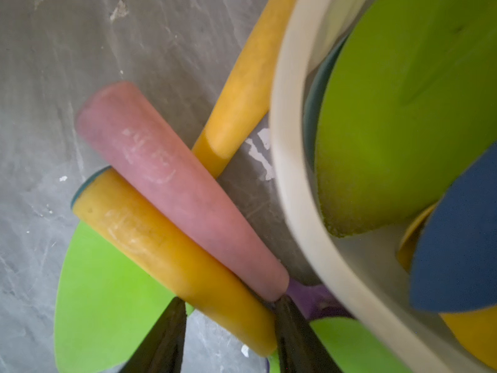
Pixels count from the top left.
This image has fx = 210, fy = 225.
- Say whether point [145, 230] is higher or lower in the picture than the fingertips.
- higher
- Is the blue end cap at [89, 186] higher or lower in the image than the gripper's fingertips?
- higher
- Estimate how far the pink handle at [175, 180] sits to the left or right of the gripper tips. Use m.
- 0.017m to the left
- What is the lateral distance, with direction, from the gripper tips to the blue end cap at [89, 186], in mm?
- 48mm to the left
